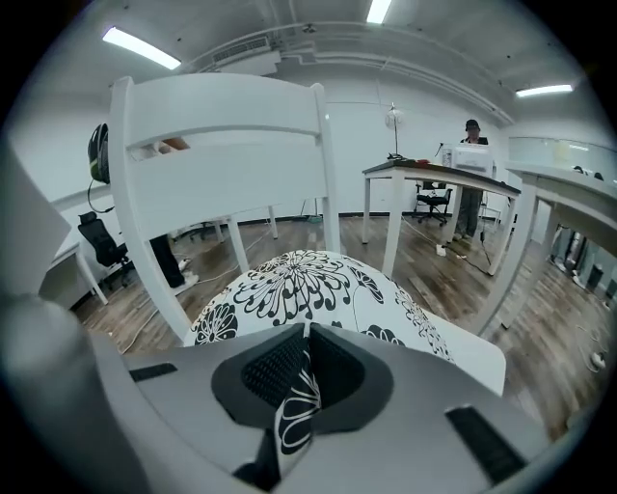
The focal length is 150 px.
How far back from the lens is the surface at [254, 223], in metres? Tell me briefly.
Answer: The estimated depth of the surface at [254, 223] from the camera is 2.884 m.
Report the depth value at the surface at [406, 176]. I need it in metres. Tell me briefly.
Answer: From the viewpoint of this photo, the surface at [406, 176] is 0.603 m away.
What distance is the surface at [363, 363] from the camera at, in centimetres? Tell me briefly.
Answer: Seen from the camera, the surface at [363, 363] lies at a depth of 7.5 cm.
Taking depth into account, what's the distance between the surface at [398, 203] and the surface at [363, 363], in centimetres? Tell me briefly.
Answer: A string stretched from the surface at [398, 203] to the surface at [363, 363] would measure 79.9 cm.
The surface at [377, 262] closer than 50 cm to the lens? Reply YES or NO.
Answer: NO
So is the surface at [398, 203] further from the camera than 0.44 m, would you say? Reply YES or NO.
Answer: YES
